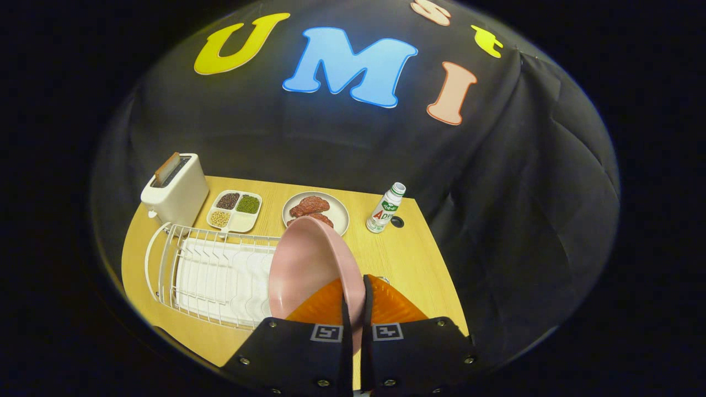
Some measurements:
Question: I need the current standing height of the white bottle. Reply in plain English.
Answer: It's 19.2 cm tall.

